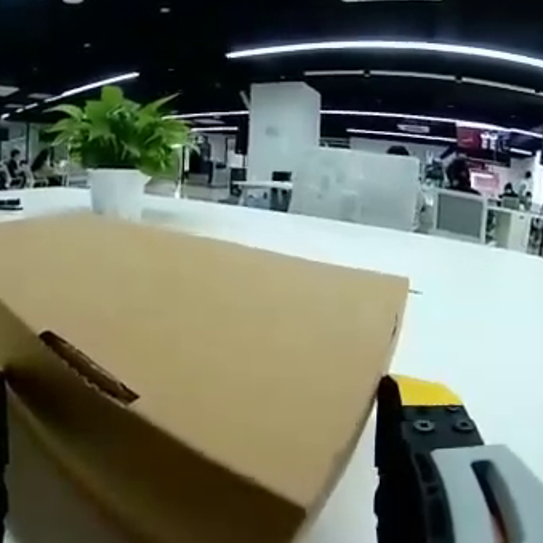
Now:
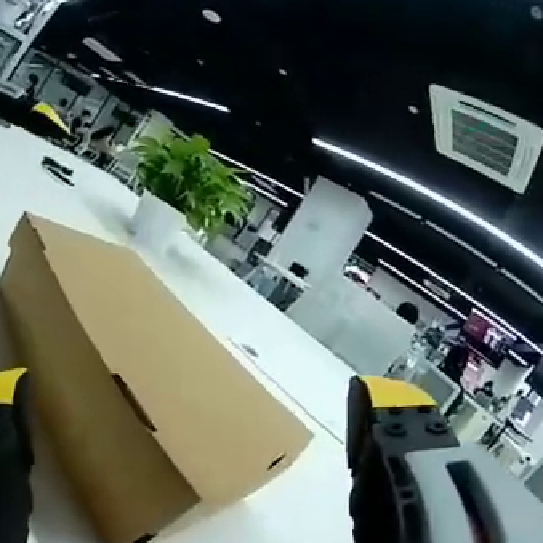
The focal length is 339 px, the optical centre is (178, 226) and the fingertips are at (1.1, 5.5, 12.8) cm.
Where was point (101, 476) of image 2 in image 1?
[155, 529]
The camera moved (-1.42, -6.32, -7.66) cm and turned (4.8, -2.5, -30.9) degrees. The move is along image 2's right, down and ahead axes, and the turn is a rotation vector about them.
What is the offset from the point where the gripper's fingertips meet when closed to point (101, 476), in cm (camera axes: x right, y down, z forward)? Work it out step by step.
Same point in image 1: (155, 529)
Lens distortion: too large to triangulate
Depth by eye ≈ 15.2 cm
Right of the camera ≈ -4.4 cm
Down from the camera ≈ 14.4 cm
Offset = (right, down, depth) - fingertips = (-4.4, 14.4, 15.2) - (1.1, 5.5, 12.8) = (-5.5, 8.9, 2.4) cm
Is that point where the fingertips would close? no
